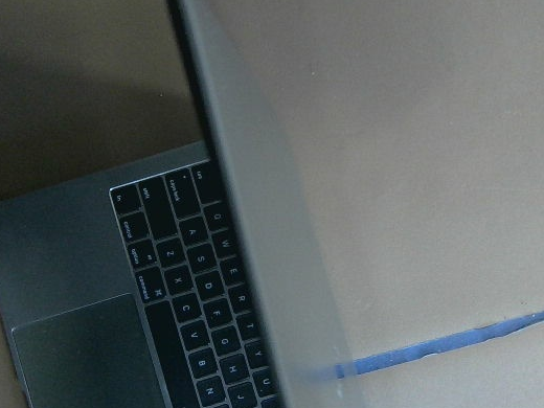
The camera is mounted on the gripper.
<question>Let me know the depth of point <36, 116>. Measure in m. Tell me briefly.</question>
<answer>From where the picture was taken, point <36, 116> is about 0.342 m away.</answer>
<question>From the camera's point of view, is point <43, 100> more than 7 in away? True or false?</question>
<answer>true</answer>
